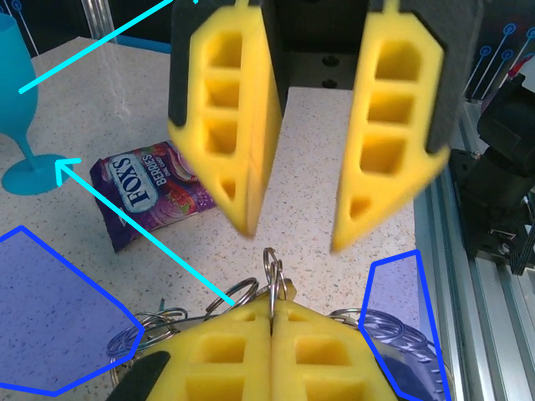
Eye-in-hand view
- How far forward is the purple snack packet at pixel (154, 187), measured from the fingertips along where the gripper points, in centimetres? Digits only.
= 24.8
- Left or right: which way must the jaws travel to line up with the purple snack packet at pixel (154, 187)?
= left
